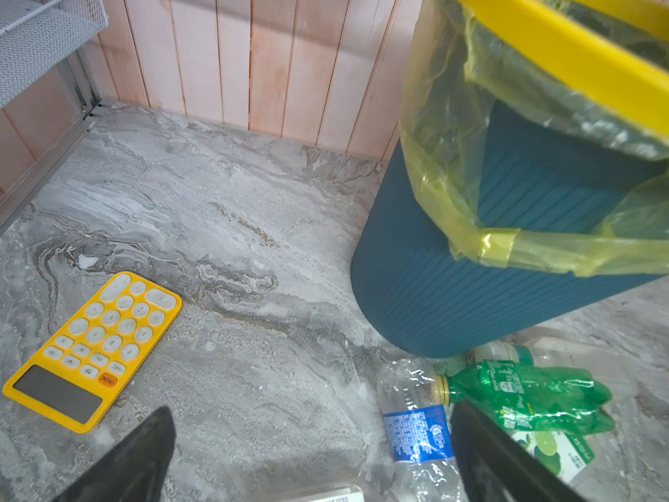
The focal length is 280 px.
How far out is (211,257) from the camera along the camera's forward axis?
35.9 centimetres

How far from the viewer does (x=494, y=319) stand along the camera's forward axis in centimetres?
25.4

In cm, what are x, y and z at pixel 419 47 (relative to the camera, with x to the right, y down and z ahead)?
(5.7, -12.9, 20.1)

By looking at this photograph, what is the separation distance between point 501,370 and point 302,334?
0.734ft

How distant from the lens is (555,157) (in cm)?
14.7

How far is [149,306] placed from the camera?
29.5 centimetres

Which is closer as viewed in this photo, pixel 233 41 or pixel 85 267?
pixel 85 267

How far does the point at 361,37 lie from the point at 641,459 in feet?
2.12

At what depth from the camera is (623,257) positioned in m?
0.14

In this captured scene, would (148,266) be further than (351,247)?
No

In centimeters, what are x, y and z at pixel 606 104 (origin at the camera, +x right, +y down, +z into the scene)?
(10.1, -5.1, 11.5)

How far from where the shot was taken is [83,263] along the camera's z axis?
0.31m

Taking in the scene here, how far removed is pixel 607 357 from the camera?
0.44m

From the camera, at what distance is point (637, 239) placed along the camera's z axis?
14.1cm

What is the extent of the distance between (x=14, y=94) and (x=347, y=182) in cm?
42.0

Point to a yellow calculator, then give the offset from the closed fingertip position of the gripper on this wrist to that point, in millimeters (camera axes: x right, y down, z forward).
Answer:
(93, 352), offset (-227, 39, 161)

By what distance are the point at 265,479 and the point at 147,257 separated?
0.27 metres

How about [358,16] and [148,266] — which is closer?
[148,266]
